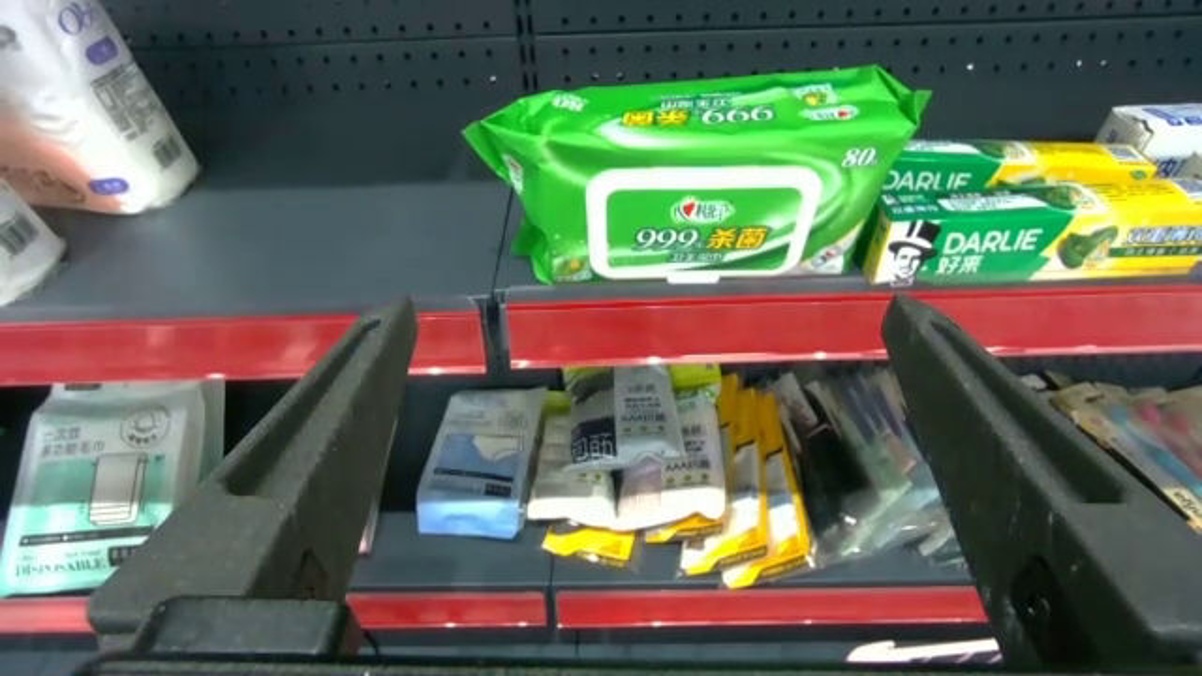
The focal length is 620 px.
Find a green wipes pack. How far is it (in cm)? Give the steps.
Position in the image: (690, 181)
Endpoints: (518, 195), (889, 167)
Size in the image = sqrt((889 - 518)^2 + (195 - 167)^2) = 372 px
True size ≈ 19.9 cm
Distance = focal length * true size / size in the image = 620 * 19.9 / 372 = 33.2 cm
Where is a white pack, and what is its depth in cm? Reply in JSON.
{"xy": [94, 149], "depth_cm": 42.0}
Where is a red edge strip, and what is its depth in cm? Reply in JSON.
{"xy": [239, 348], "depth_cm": 38.1}
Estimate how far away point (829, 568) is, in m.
0.755
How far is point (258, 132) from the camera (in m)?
0.542
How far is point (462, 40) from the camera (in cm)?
55.1
